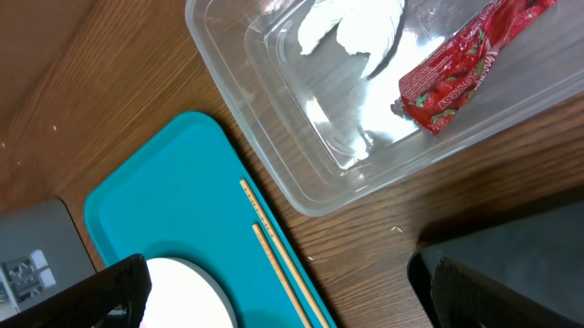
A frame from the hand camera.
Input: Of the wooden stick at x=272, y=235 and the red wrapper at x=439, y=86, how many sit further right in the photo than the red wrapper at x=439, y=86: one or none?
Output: none
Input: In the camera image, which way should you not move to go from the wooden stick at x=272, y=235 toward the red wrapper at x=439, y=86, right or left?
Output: left
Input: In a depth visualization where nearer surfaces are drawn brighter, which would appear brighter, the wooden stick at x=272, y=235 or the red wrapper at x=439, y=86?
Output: the red wrapper
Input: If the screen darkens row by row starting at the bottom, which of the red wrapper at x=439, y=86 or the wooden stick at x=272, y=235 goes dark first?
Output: the wooden stick
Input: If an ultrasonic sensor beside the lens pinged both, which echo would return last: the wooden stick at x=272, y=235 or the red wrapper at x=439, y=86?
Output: the wooden stick
